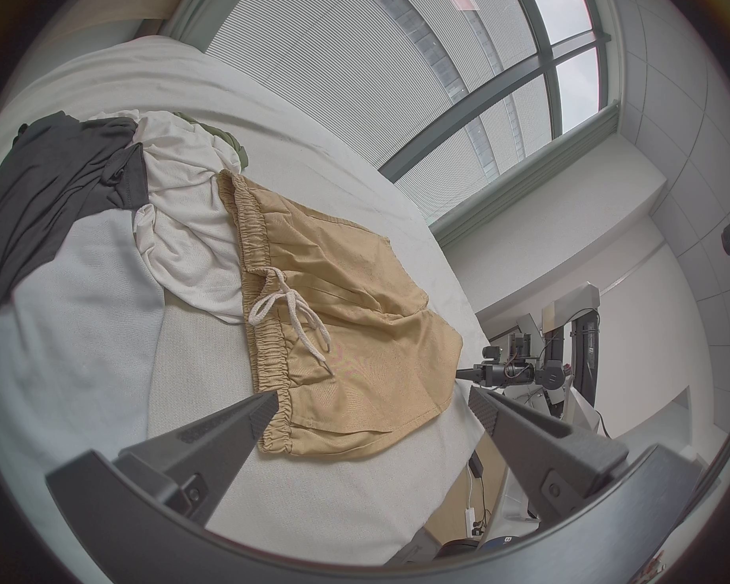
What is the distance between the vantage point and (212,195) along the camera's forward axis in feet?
0.61

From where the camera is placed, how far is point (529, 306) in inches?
81.74

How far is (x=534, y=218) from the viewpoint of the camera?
160.2cm

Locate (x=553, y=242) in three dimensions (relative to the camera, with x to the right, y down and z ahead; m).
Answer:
(1.790, -0.466, 1.478)

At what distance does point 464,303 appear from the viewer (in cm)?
100.3

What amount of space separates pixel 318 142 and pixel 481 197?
1645mm

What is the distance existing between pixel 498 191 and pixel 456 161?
0.60 metres

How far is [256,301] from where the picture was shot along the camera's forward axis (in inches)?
7.60

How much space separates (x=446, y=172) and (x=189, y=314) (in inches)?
71.16

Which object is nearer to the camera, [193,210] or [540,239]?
[193,210]

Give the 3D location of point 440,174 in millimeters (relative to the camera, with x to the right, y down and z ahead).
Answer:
(605, -944, 1436)

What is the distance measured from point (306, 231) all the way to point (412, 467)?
378 mm

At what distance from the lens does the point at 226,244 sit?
19.0cm

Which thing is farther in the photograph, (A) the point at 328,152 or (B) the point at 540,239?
(B) the point at 540,239

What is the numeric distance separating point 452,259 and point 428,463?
2.13 meters

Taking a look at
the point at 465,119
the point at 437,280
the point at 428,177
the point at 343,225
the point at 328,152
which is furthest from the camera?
the point at 428,177

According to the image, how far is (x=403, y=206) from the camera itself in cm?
112.1

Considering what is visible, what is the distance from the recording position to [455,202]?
5.711 ft

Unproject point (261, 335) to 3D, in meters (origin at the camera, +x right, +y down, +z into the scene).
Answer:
(-0.102, 0.043, 0.188)

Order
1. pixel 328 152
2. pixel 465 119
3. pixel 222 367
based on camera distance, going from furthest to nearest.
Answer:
1. pixel 465 119
2. pixel 328 152
3. pixel 222 367

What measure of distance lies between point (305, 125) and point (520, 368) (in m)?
1.01

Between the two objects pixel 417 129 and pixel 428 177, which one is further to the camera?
pixel 428 177

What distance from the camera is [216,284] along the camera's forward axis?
0.18m
